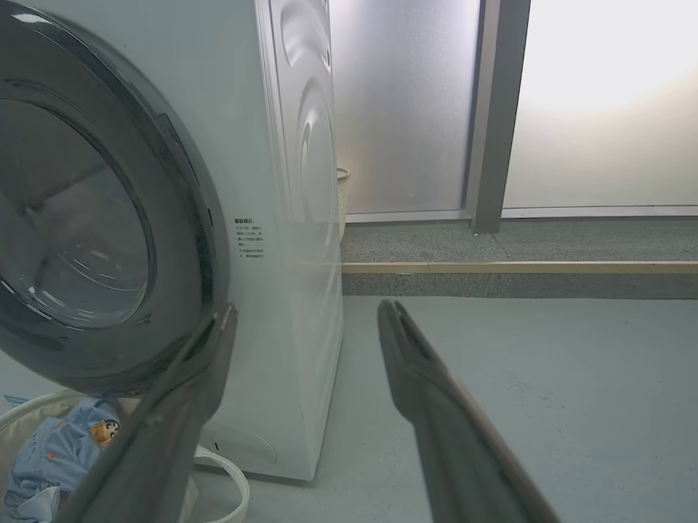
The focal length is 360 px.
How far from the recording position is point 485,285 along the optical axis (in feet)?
3.73

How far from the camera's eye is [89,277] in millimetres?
472

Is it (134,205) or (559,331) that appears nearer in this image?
(134,205)

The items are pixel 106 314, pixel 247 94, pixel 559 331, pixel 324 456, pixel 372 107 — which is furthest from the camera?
pixel 372 107

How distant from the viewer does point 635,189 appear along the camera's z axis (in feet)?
4.33

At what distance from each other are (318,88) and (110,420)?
1.864 feet

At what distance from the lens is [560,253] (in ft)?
3.72

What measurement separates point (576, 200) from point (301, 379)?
4.205ft

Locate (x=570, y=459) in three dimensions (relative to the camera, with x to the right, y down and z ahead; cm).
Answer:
(38.4, 34.6, 66.4)

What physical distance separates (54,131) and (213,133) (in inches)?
7.95

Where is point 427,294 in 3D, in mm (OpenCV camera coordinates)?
(239, 102, 1165)

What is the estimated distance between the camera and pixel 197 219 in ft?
1.12

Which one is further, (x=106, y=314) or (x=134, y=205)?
(x=106, y=314)

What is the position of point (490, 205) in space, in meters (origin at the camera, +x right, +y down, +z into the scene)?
(0.467, -0.190, 1.265)

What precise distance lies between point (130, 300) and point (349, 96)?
1.09 m

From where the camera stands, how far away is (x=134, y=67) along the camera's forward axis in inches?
13.00

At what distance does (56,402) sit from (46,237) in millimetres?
272

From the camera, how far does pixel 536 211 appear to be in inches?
52.96

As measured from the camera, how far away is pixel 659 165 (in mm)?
1273

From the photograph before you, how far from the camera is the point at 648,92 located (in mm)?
1175

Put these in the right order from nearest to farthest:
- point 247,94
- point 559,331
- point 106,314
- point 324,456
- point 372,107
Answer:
point 247,94 < point 106,314 < point 324,456 < point 559,331 < point 372,107

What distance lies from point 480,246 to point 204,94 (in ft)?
3.43

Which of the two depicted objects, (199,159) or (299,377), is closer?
(199,159)
